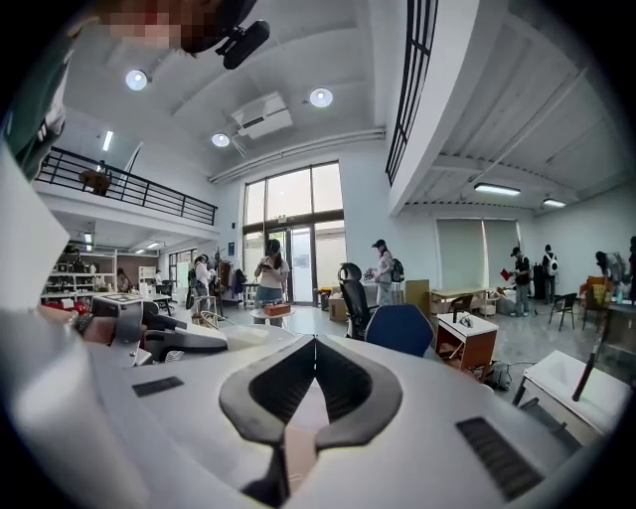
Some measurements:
the spot at pixel <374, 218> distance to camera = 355 cm
d_depth(the spot at pixel <286, 159>, the spot at pixel <445, 247>) = 120 cm
the spot at pixel <273, 130> depth value = 339 cm
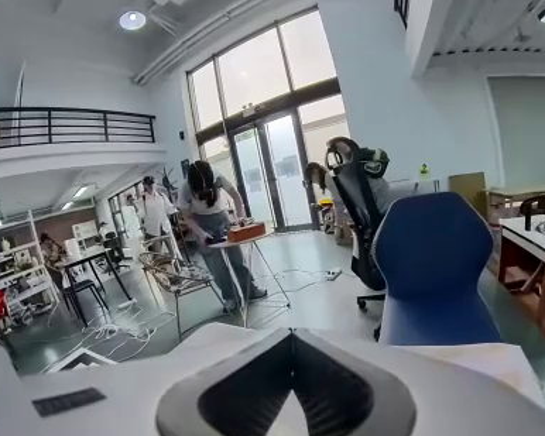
the spot at pixel <302, 264> distance to camera = 241 cm
d_depth(the spot at pixel <340, 69>, the spot at pixel <405, 318>) = 237 cm
the spot at pixel <154, 321> depth value = 182 cm
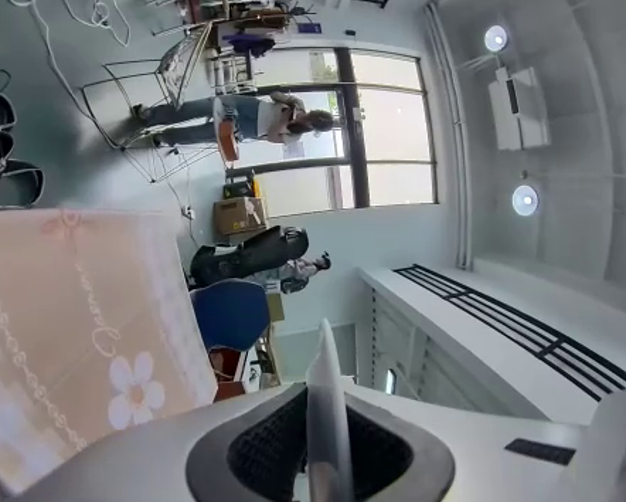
the spot at pixel <388, 223> distance to camera = 412 cm
the spot at pixel <227, 251> depth value = 140 cm
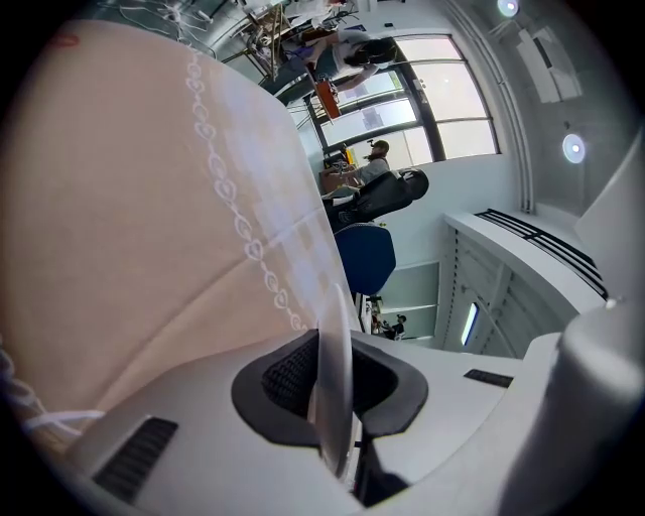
the spot at pixel <400, 223> distance to camera = 318 cm
the spot at pixel <213, 278> depth value = 8 cm
